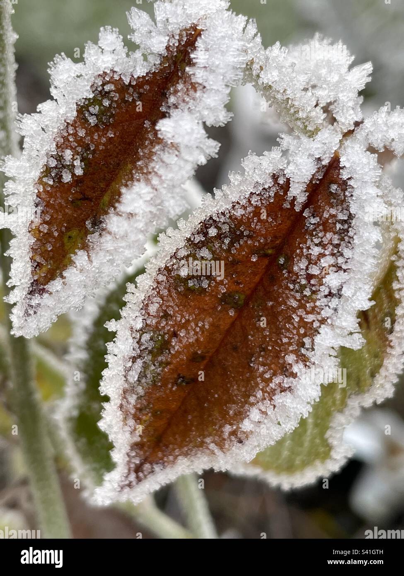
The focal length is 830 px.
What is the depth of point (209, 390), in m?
0.10
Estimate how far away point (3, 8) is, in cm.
9.3
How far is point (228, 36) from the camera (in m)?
0.09
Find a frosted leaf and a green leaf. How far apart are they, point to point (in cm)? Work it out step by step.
Frosted leaf: pixel (243, 316), depth: about 9.2 cm
Green leaf: pixel (338, 398), depth: about 10.4 cm
Difference in the image plane: about 1.7 cm
Depth difference = 10.4 - 9.2 = 1.2 cm
Straight-line distance = sqrt(difference in the image plane^2 + depth difference^2) = sqrt(1.7^2 + 1.2^2) = 2.1 cm
